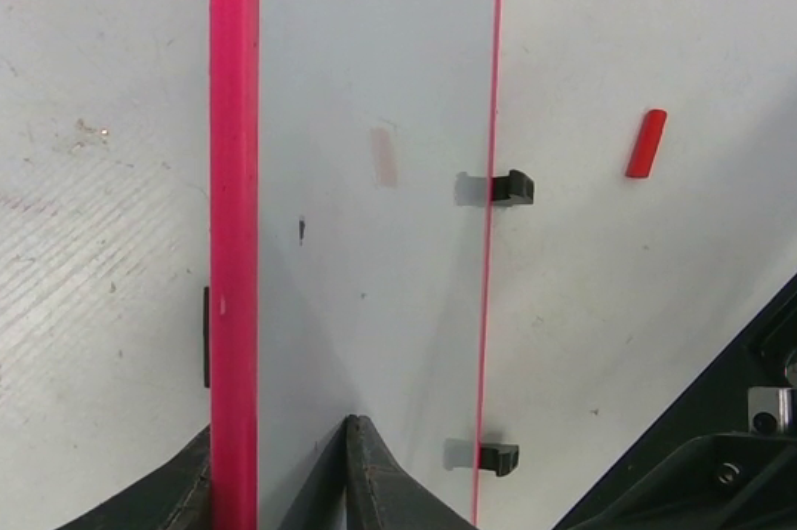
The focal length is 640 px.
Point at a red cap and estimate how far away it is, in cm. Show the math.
Pixel: (649, 141)
Endpoints: (635, 179), (658, 108)
Size in pixels = sqrt((658 - 635)^2 + (179 - 108)^2) = 75 px
Actual size ≈ 4.3 cm
Distance = focal length * actual size / size in pixels = 640 * 4.3 / 75 = 36.7 cm
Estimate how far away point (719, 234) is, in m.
0.406
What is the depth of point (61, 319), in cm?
31.6
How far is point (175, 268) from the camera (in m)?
0.327
